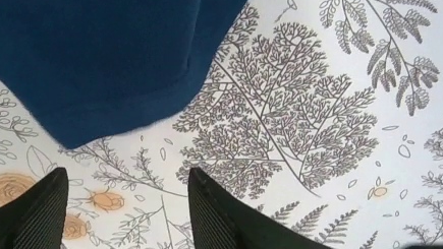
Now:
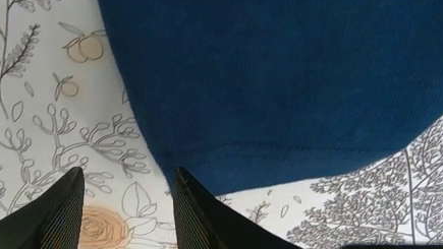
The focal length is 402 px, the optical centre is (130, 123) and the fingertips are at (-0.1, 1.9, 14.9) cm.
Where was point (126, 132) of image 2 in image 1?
[5, 103]
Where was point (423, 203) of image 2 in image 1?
[276, 128]
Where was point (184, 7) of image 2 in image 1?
out of view
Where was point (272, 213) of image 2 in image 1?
[154, 158]
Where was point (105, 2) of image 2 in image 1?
out of view
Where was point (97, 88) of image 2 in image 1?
out of view
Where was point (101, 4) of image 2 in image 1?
out of view
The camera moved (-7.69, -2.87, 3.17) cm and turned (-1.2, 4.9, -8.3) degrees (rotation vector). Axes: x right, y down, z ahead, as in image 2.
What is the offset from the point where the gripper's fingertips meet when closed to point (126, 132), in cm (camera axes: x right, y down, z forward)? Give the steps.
In image 1: (5, 103)
Lens distortion: small
With the camera's turn undone = (5, 103) rotated by (1.2, -4.9, 8.3) degrees = (-29, 73)
Parallax in x = -29 − 126 = -155 px
Pixels from centre = -29 − 130 = -159 px
Depth = (focal length × move right − pixels from centre × move ahead) ÷ parallax = (402 × (-7.69) − (-159) × 3.17) ÷ (-155) = (-3091.38 − (-504.03)) ÷ (-155) = -2587.35 ÷ (-155) = 16.7 cm
Right of the camera = (x − centre x) × depth ÷ focal length = (126 − 130) × 16.7 ÷ 402 = -0.2 cm
Down from the camera = (y − centre y) × depth ÷ focal length = (132 − 123) × 16.7 ÷ 402 = 0.4 cm
From the fingertips = (right, down, depth) − fingertips = (-0.2, 0.4, 16.7) − (-0.1, 1.9, 14.9) = (-0.1, -1.5, 1.8) cm
Between the fingers? no
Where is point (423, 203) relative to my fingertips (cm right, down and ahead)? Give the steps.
In image 1: (276, 128)
Lens distortion: small
With the camera's turn undone = (276, 128) rotated by (1.2, -4.9, 8.3) degrees = (237, 138)
Parallax in x = 237 − 423 = -186 px
Pixels from centre = 237 − 130 = 107 px
Depth = (focal length × move right − pixels from centre × move ahead) ÷ parallax = (402 × (-7.69) − 107 × 3.17) ÷ (-186) = (-3091.38 − 339.19) ÷ (-186) = -3430.57 ÷ (-186) = 18.4 cm
Right of the camera ≈ 13.6 cm
Down from the camera ≈ 3.7 cm
From the fingertips = (right, down, depth) − fingertips = (13.6, 3.7, 18.4) − (-0.1, 1.9, 14.9) = (13.7, 1.8, 3.5) cm
Between the fingers? no
